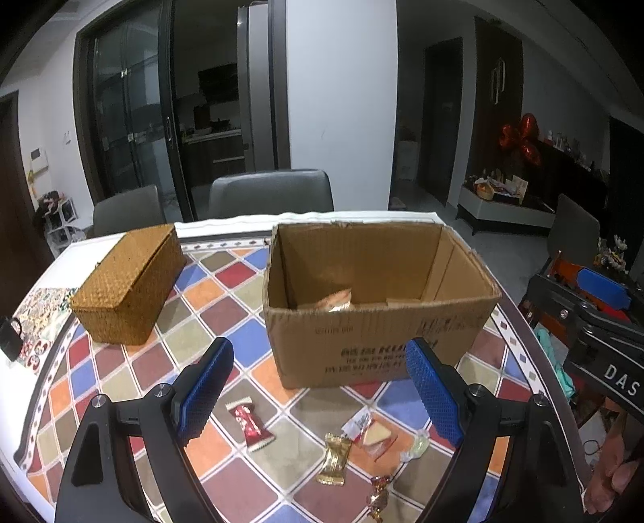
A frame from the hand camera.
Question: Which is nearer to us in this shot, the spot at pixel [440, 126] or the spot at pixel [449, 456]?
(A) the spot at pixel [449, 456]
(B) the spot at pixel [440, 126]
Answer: A

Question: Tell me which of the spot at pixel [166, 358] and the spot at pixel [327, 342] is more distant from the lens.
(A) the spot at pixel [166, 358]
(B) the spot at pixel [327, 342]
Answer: A

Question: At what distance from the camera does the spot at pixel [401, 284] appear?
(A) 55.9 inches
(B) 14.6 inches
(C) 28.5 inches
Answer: B

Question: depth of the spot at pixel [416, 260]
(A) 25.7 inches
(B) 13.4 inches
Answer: B

